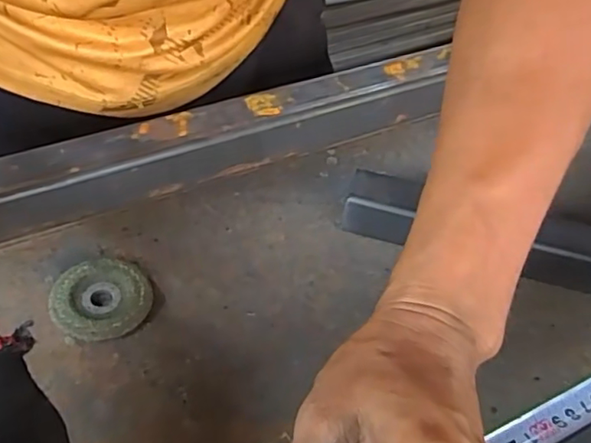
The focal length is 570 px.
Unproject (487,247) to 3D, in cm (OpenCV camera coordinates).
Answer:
(8.0, 1.2, 24.2)

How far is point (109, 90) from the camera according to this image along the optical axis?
43.3cm

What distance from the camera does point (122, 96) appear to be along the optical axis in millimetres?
442

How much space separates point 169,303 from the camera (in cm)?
42.0

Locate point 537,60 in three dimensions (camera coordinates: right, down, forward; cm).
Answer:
(10.2, -6.7, 25.3)

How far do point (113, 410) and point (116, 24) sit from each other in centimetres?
25.9

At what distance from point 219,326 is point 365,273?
0.13m

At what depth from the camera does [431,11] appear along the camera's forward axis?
1.46 m

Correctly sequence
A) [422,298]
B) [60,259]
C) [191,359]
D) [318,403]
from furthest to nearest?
[60,259]
[191,359]
[422,298]
[318,403]

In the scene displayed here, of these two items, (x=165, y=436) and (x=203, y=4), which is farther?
(x=203, y=4)

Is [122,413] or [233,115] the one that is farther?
[233,115]

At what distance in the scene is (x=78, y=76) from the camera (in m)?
0.41

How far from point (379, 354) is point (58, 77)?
0.32m

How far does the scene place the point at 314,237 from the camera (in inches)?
18.87

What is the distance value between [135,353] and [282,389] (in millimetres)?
105

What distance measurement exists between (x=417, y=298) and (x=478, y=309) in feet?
0.09

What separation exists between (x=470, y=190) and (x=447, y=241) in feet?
0.08

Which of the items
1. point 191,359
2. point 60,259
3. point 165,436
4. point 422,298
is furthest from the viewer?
point 60,259

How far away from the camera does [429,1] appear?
1451 mm

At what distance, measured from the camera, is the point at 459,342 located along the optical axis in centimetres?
23.2

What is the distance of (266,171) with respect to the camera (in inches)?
20.66

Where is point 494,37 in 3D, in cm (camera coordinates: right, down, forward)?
(8.5, -7.8, 25.8)

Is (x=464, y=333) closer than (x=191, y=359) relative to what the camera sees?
Yes
